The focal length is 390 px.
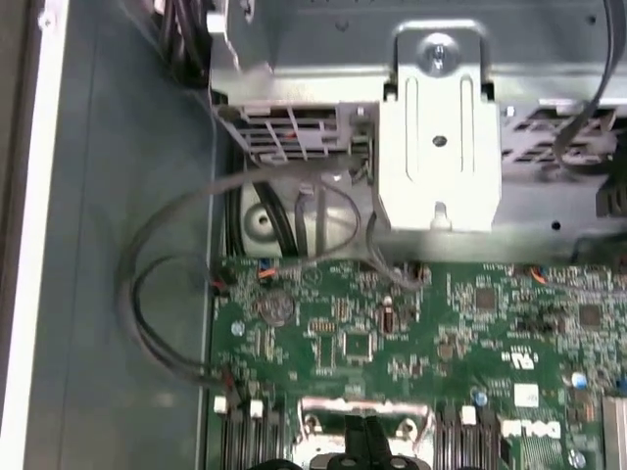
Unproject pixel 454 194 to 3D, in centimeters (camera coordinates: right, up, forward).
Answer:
(5.4, 1.8, 14.9)

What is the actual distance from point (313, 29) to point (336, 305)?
0.473 feet

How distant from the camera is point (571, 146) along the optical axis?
0.204 m

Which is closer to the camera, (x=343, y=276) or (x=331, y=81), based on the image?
(x=331, y=81)

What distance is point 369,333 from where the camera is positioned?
0.743 ft

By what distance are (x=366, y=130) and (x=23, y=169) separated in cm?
13.9

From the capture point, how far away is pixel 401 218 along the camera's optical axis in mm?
150

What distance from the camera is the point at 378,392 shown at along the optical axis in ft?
0.733

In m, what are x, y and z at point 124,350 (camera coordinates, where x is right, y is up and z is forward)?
(-0.071, -0.041, 0.143)

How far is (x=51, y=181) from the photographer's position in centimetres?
10.7

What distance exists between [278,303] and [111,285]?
10.5 centimetres

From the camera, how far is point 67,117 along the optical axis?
0.114 meters

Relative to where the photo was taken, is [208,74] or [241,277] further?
[241,277]

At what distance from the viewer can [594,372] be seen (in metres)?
0.217

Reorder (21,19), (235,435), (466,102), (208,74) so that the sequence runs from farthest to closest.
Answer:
(235,435)
(208,74)
(466,102)
(21,19)

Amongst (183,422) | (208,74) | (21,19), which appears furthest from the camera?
(183,422)

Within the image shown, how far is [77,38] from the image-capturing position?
4.66 inches

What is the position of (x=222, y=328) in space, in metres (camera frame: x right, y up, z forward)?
(-0.055, -0.053, 0.232)

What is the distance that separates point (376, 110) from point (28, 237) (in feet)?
0.429

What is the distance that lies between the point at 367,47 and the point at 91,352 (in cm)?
15.4

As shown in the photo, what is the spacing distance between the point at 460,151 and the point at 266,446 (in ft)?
0.624

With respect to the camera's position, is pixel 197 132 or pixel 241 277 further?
pixel 241 277

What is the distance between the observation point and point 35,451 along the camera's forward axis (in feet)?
0.337
